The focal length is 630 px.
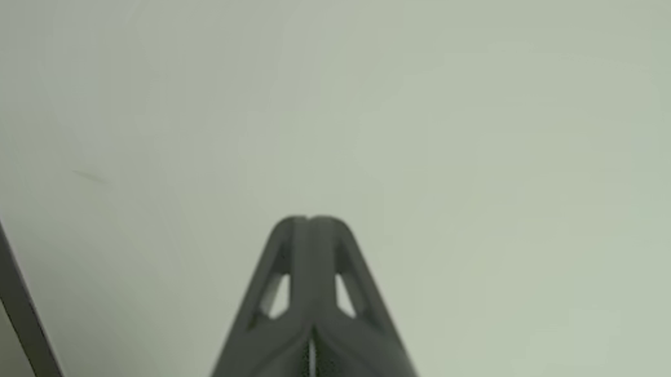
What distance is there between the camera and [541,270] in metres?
0.916

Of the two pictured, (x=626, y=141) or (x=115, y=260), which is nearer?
(x=626, y=141)

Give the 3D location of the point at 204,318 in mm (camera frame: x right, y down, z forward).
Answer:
(-202, 201, 983)

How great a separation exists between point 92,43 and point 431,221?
49.2cm

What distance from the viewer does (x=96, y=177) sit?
850 mm

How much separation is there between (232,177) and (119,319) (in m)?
0.331

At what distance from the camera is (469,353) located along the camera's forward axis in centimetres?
100.2

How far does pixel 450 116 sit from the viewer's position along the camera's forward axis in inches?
31.36

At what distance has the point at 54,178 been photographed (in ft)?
2.799

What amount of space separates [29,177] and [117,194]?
0.121 metres

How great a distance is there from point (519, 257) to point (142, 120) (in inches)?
21.60

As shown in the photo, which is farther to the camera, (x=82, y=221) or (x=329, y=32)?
(x=82, y=221)

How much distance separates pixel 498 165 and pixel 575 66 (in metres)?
0.155

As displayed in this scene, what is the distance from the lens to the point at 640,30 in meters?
0.734

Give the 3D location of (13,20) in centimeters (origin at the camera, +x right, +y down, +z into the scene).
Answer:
(-38.0, -20.1, 73.6)

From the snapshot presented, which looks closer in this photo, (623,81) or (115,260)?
(623,81)

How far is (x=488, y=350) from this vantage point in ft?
3.272

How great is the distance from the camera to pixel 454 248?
2.956 feet

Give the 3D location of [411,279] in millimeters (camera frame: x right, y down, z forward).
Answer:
(112, 132, 930)

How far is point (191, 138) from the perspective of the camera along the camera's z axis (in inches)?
32.18

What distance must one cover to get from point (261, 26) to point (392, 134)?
0.212 metres
